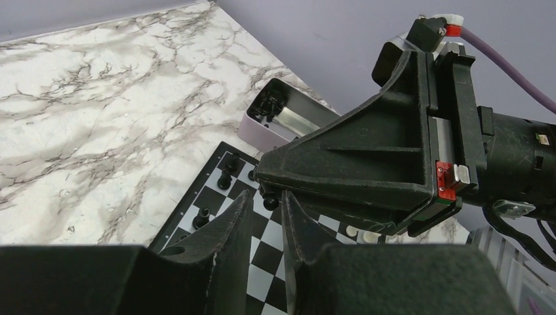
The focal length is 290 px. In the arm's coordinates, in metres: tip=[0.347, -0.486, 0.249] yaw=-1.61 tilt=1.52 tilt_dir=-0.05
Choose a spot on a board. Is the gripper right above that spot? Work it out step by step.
Board: pixel (205, 196)
Going straight down, the gripper lands at: (266, 196)
Gap right in the picture ~ -0.017 m
Gap up in the picture ~ 0.106 m
Picture right, in the arm's axes = (cos(yaw), sin(yaw)) = (cos(-1.61), sin(-1.61)) = (-0.039, -0.999)
Picture up, in the arm's axes = (-sin(yaw), cos(yaw)) = (0.999, -0.039)
Move = gap right * picture right + gap up * picture up = -0.017 * (-0.039, -0.999) + 0.106 * (0.999, -0.039) = (0.107, 0.013) m
Target = tip + move = (0.347, -0.486) + (0.107, 0.013) = (0.454, -0.473) m
Length of the move = sqrt(0.107**2 + 0.013**2) = 0.108 m
Lined up (within 0.02 m)? 0.108 >= 0.02, so no
